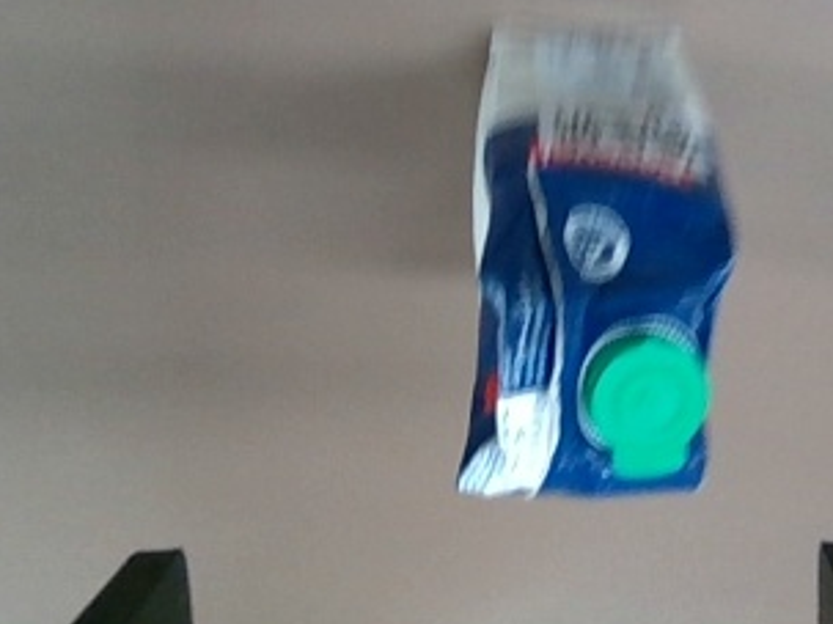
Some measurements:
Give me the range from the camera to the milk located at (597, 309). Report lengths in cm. 25.2 centimetres or so.
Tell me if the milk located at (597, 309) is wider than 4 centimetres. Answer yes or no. Yes.
